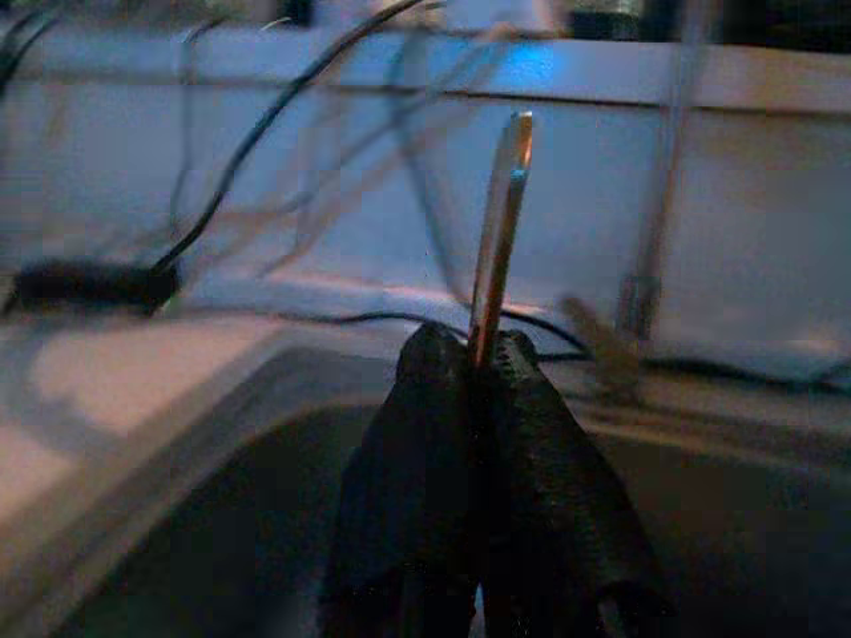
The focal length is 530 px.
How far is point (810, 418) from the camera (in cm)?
36.4
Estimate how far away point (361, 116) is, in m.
0.403
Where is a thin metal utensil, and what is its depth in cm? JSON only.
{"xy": [507, 215], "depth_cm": 8.0}
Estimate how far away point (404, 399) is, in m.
0.076
